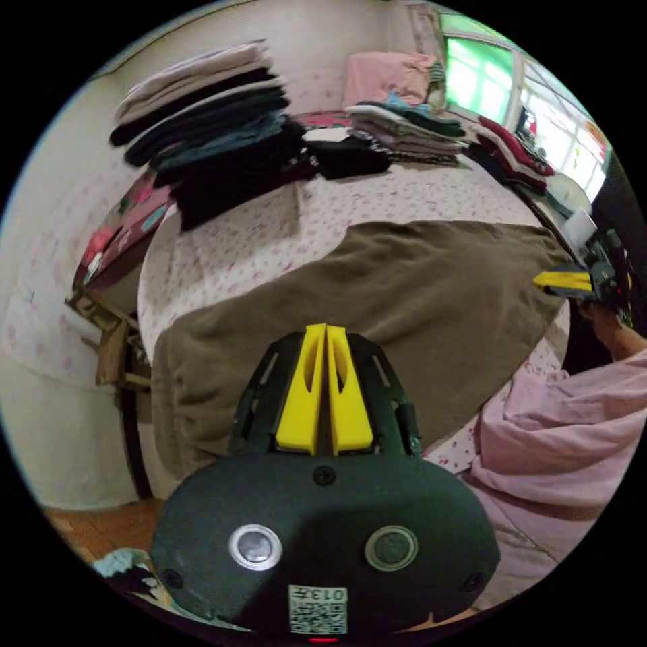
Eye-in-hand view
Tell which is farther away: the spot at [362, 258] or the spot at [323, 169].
spot at [323, 169]
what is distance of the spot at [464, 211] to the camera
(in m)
0.453
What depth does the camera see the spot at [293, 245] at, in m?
0.425
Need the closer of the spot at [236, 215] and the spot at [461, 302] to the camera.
spot at [461, 302]
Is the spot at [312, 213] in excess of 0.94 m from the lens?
no
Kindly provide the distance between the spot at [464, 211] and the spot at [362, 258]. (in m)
0.470
